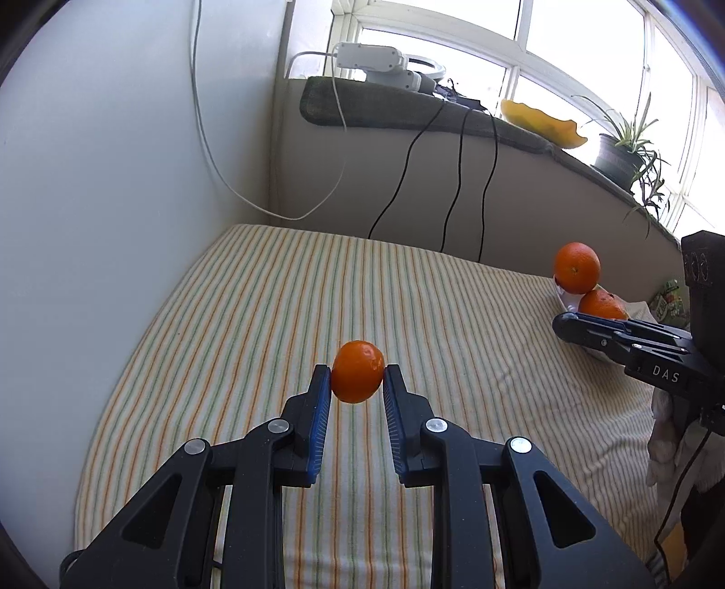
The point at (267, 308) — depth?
Around 22.5 centimetres.
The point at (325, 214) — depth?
Around 45.8 centimetres.
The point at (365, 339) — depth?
Around 21.7 centimetres.
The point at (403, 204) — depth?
Around 43.4 centimetres.
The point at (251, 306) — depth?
Around 22.2 centimetres.
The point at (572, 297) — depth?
Around 27.5 centimetres.
